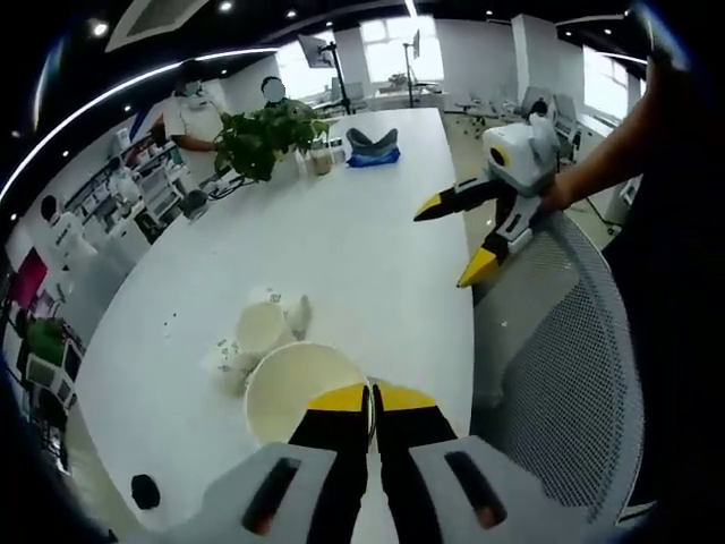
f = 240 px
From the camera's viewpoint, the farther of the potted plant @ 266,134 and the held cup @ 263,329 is the potted plant.
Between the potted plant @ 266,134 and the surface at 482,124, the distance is 4001 mm.
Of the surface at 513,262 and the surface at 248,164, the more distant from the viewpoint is the surface at 248,164.
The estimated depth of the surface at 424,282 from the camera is 380 mm.
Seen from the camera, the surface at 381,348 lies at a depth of 315 mm.
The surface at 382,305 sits 363 mm from the camera.
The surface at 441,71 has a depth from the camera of 3558 mm.
